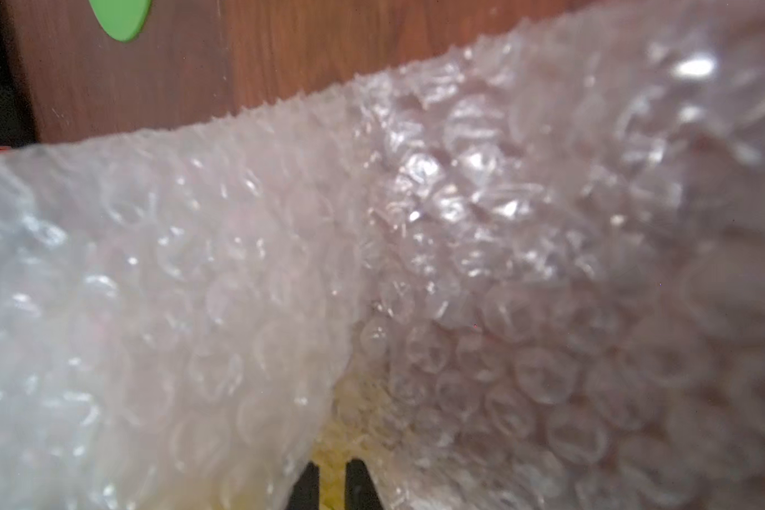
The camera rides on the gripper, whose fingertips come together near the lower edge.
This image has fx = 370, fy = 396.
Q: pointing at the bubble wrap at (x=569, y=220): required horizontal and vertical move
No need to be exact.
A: 4 cm right and 7 cm up
